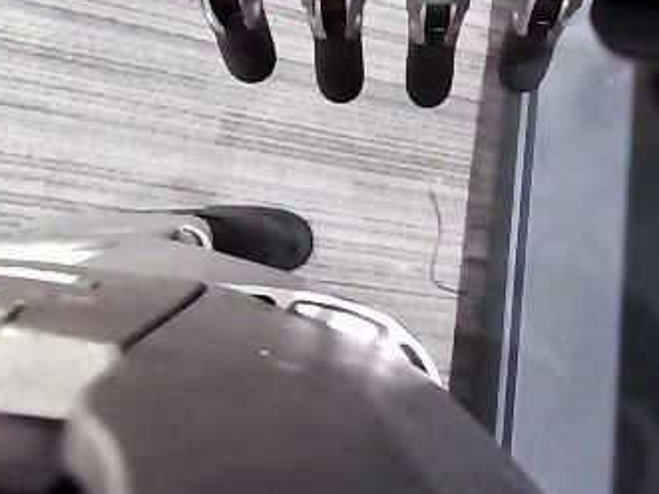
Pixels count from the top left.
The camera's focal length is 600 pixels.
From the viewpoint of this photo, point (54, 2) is 22.3 in away.
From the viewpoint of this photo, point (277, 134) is 23.1 in away.
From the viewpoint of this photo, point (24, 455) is 3.9 in away.
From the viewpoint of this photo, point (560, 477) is 18.1 in away.
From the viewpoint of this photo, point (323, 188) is 23.2 in away.
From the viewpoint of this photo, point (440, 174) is 23.8 in away.
